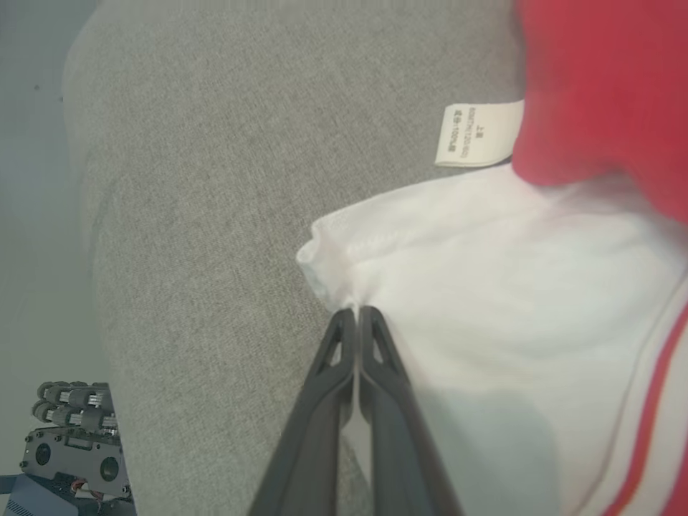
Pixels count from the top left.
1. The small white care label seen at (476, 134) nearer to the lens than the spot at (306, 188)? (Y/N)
Y
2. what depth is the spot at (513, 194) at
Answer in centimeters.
It's about 12.1 cm away.
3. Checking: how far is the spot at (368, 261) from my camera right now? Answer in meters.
I'd say 0.127 m.
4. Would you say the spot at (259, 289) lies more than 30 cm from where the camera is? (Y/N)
N
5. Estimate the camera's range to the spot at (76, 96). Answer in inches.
It's about 10.6 in away.
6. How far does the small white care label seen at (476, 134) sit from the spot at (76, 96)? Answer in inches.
Somewhere around 11.6 in.
